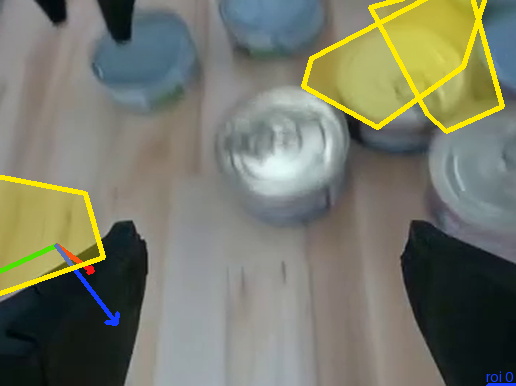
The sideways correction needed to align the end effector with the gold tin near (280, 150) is 2.1 cm to the right.
